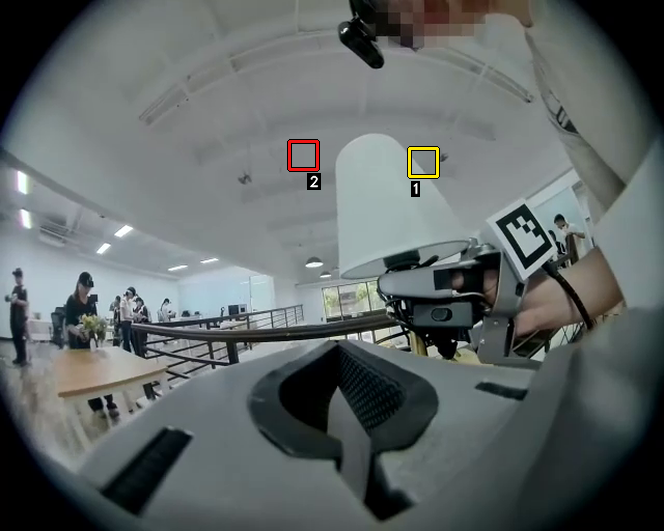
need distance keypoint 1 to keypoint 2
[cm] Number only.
261
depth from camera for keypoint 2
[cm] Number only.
249
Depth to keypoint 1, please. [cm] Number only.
285
